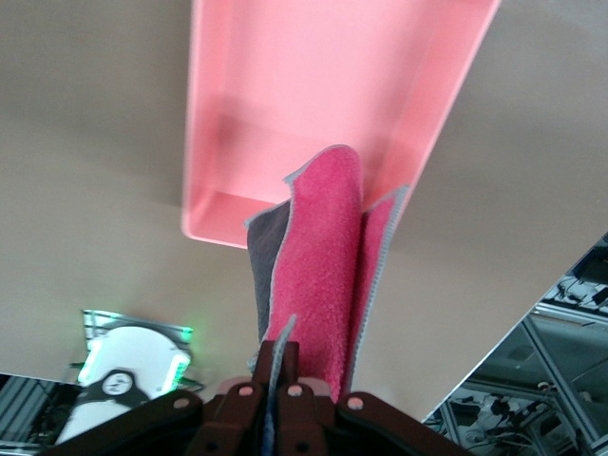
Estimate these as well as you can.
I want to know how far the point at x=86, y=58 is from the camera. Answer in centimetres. It's 41.4 cm away.
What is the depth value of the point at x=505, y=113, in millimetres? Approximately 446 mm.
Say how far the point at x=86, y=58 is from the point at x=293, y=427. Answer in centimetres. About 47.4 cm apart.
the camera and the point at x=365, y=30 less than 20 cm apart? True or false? false
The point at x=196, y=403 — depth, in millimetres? The depth is 110 mm.
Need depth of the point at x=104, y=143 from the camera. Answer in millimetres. About 474 mm from the camera.
